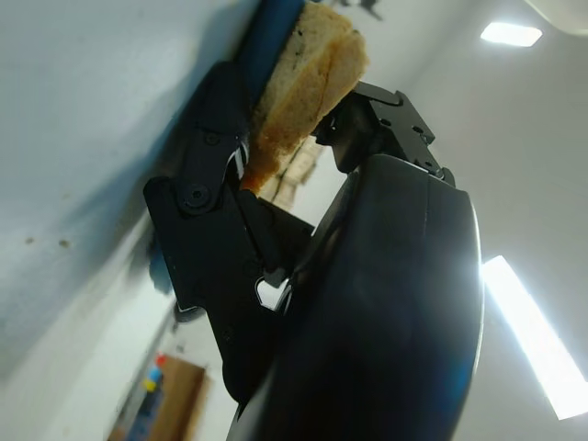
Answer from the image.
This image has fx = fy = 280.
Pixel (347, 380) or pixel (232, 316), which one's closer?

pixel (347, 380)

